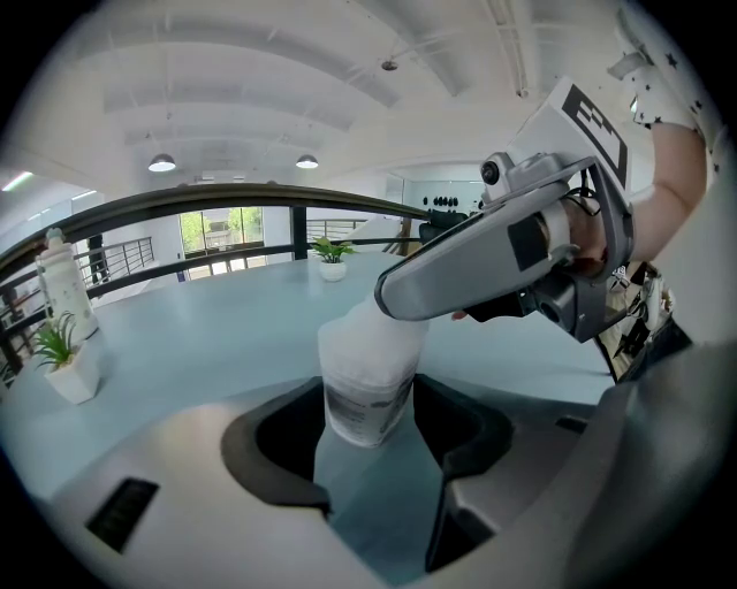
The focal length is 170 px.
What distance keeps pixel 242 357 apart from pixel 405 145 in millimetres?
4242

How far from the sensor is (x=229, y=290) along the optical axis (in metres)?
0.305

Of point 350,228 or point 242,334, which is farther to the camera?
point 350,228

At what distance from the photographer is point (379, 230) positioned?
266.5 cm

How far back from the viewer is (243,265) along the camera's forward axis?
575.4 centimetres

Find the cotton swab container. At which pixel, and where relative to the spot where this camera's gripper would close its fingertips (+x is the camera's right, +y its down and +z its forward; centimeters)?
[363,398], offset (-1.1, -0.7, -4.0)

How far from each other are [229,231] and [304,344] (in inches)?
282.18

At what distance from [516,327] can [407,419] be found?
0.826 ft

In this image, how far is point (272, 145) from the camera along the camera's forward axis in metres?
3.737

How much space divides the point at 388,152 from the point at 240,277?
13.787 ft

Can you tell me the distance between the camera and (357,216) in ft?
14.822

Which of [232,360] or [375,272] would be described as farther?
[375,272]

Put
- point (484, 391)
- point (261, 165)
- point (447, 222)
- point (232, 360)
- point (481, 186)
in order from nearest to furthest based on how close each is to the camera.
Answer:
1. point (484, 391)
2. point (232, 360)
3. point (447, 222)
4. point (481, 186)
5. point (261, 165)

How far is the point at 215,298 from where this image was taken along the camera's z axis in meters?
0.267

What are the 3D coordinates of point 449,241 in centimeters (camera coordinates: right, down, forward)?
(3.1, -2.1, 6.3)

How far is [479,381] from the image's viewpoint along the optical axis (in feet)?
0.462

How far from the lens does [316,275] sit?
0.421 meters

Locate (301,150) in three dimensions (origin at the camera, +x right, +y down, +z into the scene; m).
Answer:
(-2.134, -4.502, 4.316)
